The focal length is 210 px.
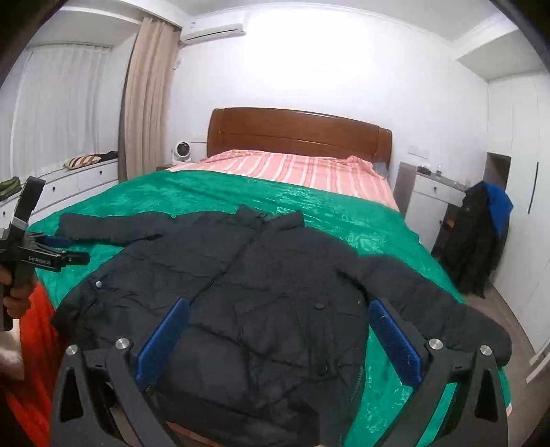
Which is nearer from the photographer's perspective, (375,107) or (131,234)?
(131,234)

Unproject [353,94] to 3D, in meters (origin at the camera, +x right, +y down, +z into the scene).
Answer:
(0.701, -1.326, 1.551)

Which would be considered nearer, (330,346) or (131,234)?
(330,346)

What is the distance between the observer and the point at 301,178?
1452mm

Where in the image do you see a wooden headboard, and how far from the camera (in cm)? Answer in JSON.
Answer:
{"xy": [299, 132], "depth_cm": 173.1}

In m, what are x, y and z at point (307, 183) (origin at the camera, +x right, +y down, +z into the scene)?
(0.200, -0.361, 1.401)

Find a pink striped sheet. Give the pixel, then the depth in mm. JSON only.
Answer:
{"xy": [285, 168], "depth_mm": 1533}

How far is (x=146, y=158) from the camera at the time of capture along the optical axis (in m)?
1.89

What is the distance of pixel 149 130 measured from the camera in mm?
1771

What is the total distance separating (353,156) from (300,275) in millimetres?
1595

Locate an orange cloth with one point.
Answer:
(37, 344)

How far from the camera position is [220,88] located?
172.1 centimetres

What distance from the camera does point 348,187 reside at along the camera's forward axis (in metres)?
1.43

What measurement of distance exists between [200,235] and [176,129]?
2.13 meters

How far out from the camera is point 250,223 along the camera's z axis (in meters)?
0.58

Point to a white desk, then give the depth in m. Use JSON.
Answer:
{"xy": [430, 196], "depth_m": 1.407}

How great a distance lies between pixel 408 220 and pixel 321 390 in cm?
174.2

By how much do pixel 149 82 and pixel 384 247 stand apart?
257.3 centimetres

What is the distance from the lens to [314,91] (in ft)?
5.28

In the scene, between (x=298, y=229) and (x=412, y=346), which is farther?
(x=298, y=229)

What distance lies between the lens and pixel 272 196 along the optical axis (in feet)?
3.24
